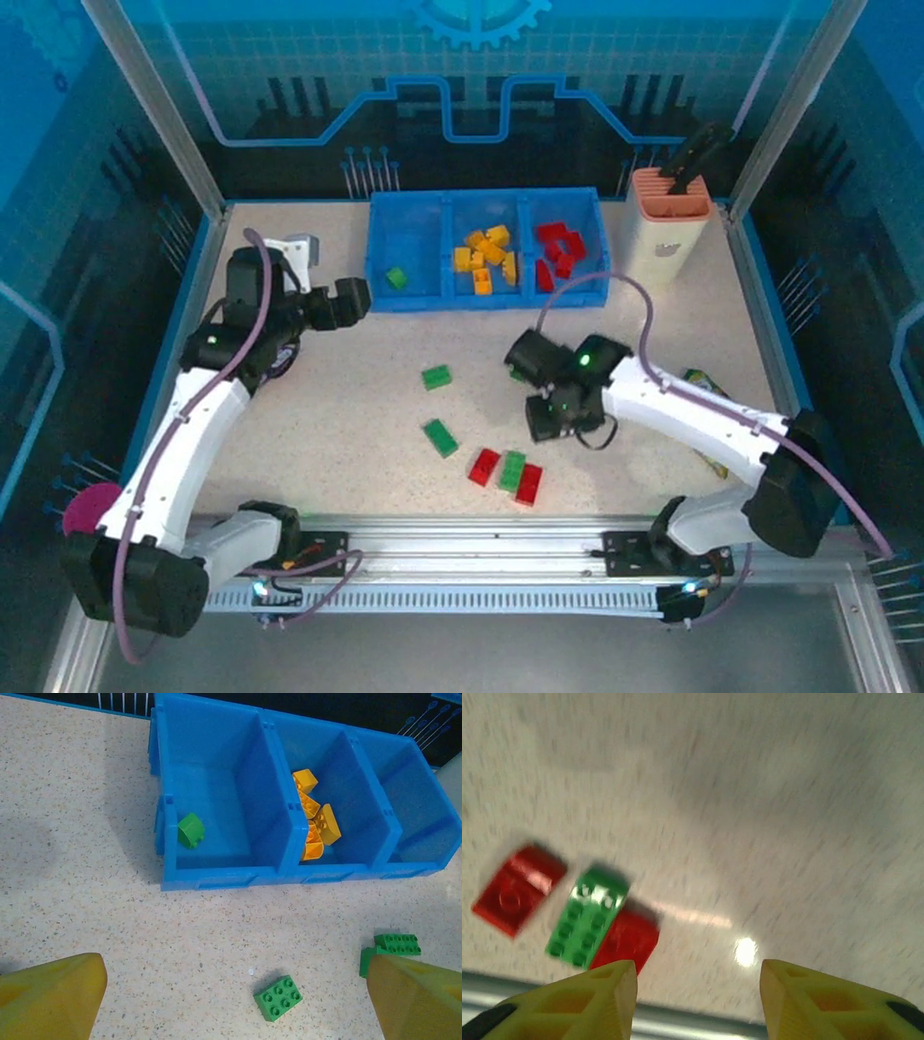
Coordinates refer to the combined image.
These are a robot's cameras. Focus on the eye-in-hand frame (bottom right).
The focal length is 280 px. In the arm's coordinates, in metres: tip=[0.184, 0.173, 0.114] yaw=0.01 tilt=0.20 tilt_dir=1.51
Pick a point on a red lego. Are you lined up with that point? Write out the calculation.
Red lego: at (634, 945)
Spot straight below the gripper: (694, 879)
Error right in the image: about -0.042 m
Error up in the image: about -0.042 m
Image right, in the arm's axes = (cos(yaw), sin(yaw)) = (cos(0.01), sin(0.01)) = (1.000, 0.010)
Image up, in the arm's axes = (-sin(yaw), cos(yaw)) = (-0.010, 1.000)
Move = error right * image right + error up * image up = -0.042 * (1.000, 0.010) + (-0.042) * (-0.010, 1.000) = (-0.042, -0.042) m
Target = tip + move = (0.184, 0.173) + (-0.042, -0.042) = (0.142, 0.131) m
Length of the move = sqrt((-0.042)^2 + (-0.042)^2) = 0.059 m
Lined up (within 0.02 m)? 0.059 >= 0.02, so no
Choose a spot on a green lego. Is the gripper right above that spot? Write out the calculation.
Green lego: at (585, 913)
Spot straight below the gripper: (694, 879)
Error right in the image: about -0.071 m
Error up in the image: about -0.017 m
Image right, in the arm's axes = (cos(yaw), sin(yaw)) = (cos(0.01), sin(0.01)) = (1.000, 0.010)
Image up, in the arm's axes = (-sin(yaw), cos(yaw)) = (-0.010, 1.000)
Move = error right * image right + error up * image up = -0.071 * (1.000, 0.010) + (-0.017) * (-0.010, 1.000) = (-0.071, -0.018) m
Target = tip + move = (0.184, 0.173) + (-0.071, -0.018) = (0.113, 0.155) m
Length of the move = sqrt((-0.071)^2 + (-0.018)^2) = 0.073 m
Lined up (within 0.02 m)? 0.073 >= 0.02, so no
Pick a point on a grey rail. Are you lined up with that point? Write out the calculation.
Grey rail: at (693, 1022)
Spot straight below the gripper: (694, 879)
Error right in the image: about -0.003 m
Error up in the image: about -0.121 m
Image right, in the arm's axes = (cos(yaw), sin(yaw)) = (cos(0.01), sin(0.01)) = (1.000, 0.010)
Image up, in the arm's axes = (-sin(yaw), cos(yaw)) = (-0.010, 1.000)
Move = error right * image right + error up * image up = -0.003 * (1.000, 0.010) + (-0.121) * (-0.010, 1.000) = (-0.002, -0.121) m
Target = tip + move = (0.184, 0.173) + (-0.002, -0.121) = (0.182, 0.052) m
Length of the move = sqrt((-0.002)^2 + (-0.121)^2) = 0.121 m
Lined up (within 0.02 m)? 0.121 >= 0.02, so no
